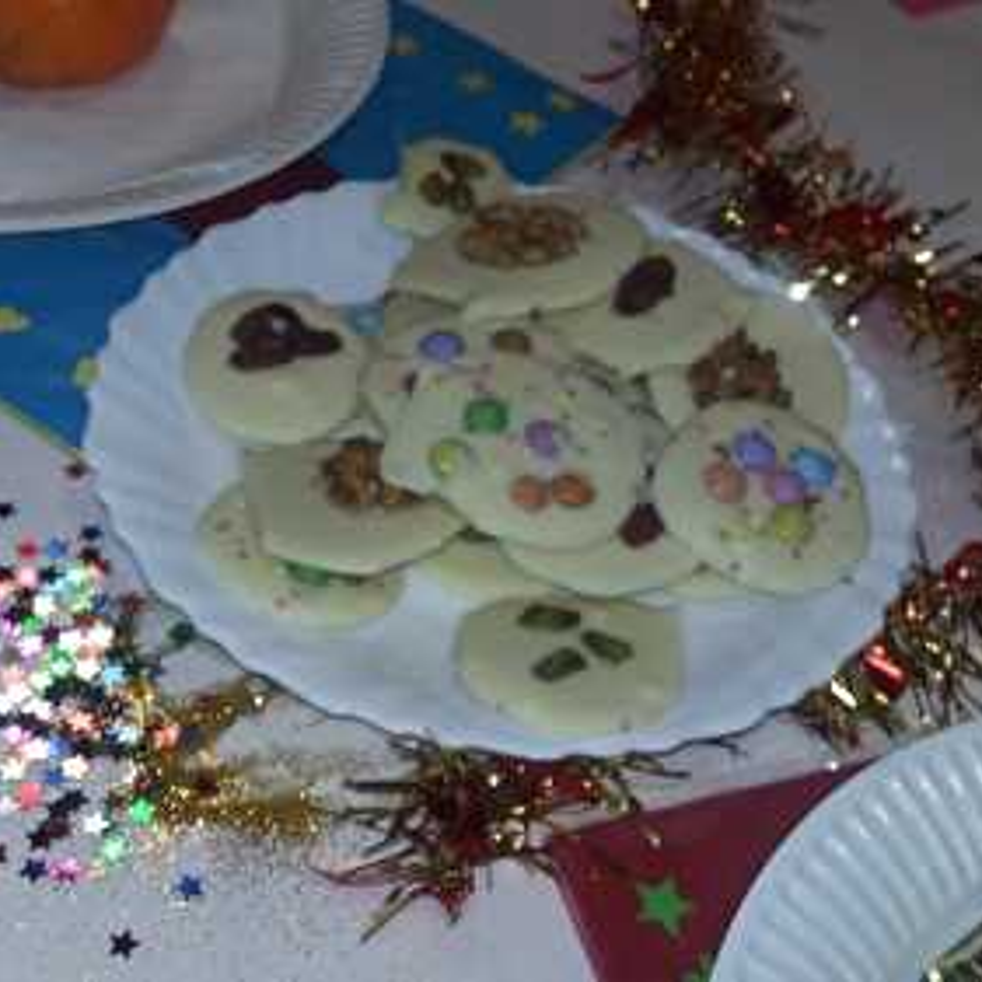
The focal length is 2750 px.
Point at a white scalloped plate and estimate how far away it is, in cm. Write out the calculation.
Location: (421, 627)
Edge pixels: (92, 389), (833, 662)
Span in pixels = √((833 - 92)² + (662 - 389)²) = 790 px
Actual span ≈ 20.4 cm
Distance from the camera = focal length × actual span / span in pixels = 2750 × 20.4 / 790 = 71.0 cm
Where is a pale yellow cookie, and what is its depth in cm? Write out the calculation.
Location: (525, 256)
Edge pixels: (393, 281), (644, 235)
Span in pixels = √((644 - 393)² + (281 - 235)²) = 255 px
Actual span ≈ 7.1 cm
Distance from the camera = focal length × actual span / span in pixels = 2750 × 7.1 / 255 = 76.6 cm
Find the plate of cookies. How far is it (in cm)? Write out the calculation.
Location: (504, 463)
Edge pixels: (99, 379), (910, 553)
Span in pixels = √((910 - 99)² + (553 - 379)²) = 829 px
Actual span ≈ 21.6 cm
Distance from the camera = focal length × actual span / span in pixels = 2750 × 21.6 / 829 = 71.7 cm
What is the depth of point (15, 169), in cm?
81.2
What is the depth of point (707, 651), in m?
0.70
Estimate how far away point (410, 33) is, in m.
0.90
